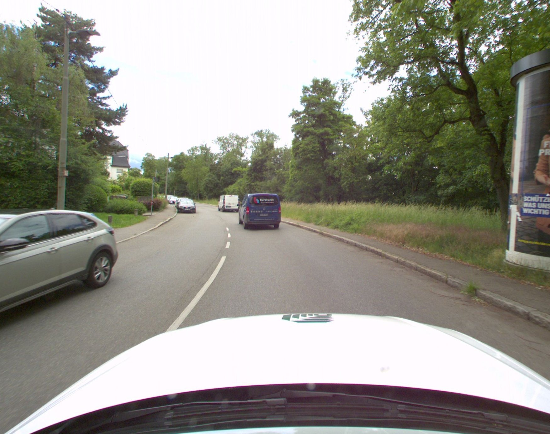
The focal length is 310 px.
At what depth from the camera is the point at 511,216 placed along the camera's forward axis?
568 cm

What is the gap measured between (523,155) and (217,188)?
76.7 m

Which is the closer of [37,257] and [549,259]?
[37,257]

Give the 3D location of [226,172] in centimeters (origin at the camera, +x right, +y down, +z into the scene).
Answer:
(-1171, -1113, 7772)

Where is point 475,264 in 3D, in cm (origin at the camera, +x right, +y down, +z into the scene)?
(447, 104, 647)

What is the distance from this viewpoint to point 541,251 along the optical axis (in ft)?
16.9

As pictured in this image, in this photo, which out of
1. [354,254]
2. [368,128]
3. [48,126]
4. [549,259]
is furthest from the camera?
[48,126]

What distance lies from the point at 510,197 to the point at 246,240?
877 cm

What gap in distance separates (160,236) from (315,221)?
8317 mm

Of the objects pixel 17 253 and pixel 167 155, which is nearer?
pixel 17 253

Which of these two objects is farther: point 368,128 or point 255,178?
point 255,178

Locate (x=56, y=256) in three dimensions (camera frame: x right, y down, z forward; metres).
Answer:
(-3.26, 0.57, 5.01)

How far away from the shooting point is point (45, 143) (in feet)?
60.2

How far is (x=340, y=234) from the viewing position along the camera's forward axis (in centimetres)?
1245

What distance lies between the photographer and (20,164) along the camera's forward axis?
1791 centimetres

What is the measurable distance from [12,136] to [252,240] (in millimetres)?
16343

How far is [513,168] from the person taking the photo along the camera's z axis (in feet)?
18.5

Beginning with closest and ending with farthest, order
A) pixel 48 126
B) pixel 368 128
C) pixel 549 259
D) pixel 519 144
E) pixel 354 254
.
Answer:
pixel 549 259, pixel 519 144, pixel 354 254, pixel 368 128, pixel 48 126

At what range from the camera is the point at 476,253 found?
6.97 m

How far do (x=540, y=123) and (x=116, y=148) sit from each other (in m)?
33.6

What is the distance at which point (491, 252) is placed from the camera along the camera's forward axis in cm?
634

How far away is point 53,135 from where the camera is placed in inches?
690

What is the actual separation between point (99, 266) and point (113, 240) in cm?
60
